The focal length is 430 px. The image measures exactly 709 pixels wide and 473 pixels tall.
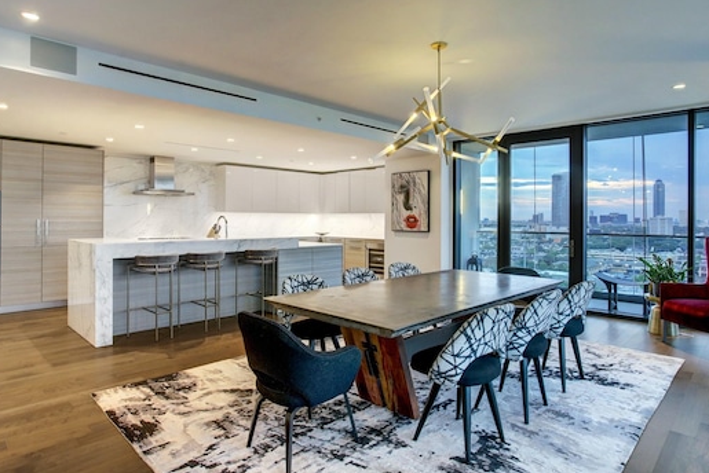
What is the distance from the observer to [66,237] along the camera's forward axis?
6.20 metres

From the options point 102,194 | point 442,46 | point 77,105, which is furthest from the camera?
point 102,194

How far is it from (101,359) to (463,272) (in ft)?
11.9

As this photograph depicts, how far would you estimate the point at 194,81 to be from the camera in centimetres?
396

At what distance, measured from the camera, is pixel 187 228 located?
7.94m

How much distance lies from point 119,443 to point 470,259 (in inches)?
215

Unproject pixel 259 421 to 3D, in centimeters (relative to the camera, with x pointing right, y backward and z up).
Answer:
(-62, -286, -121)

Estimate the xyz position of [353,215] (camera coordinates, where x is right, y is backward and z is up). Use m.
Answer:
(-0.03, -9.40, 0.48)

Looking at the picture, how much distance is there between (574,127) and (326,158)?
12.5ft

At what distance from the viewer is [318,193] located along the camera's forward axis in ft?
31.2

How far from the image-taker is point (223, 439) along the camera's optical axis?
2628 mm

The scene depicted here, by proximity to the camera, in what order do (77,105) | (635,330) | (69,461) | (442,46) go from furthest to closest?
1. (635,330)
2. (77,105)
3. (442,46)
4. (69,461)

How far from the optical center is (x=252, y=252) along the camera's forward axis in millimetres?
5517

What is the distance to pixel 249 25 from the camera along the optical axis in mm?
2933

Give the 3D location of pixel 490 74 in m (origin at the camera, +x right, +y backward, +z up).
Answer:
(1.24, -3.89, 1.48)

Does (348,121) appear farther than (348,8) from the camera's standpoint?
Yes

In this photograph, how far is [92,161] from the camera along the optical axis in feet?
20.9

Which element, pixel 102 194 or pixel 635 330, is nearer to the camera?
pixel 635 330

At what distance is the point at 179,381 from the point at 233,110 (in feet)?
8.37

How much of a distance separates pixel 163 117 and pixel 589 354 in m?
4.92

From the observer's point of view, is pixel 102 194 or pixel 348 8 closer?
pixel 348 8

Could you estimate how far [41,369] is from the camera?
3.79 metres

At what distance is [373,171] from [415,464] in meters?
6.52
